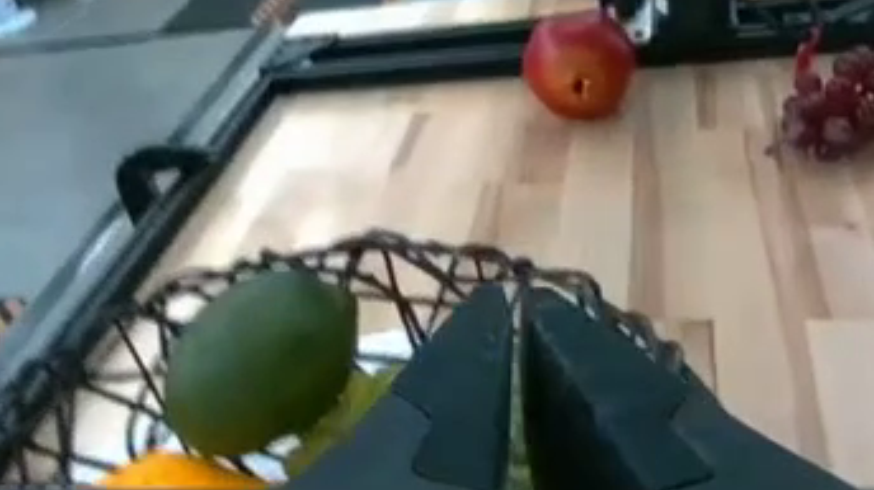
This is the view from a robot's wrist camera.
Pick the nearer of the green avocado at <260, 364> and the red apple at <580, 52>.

the green avocado

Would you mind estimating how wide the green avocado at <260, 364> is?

2.7 in

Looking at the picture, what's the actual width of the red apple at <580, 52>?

3.1 in

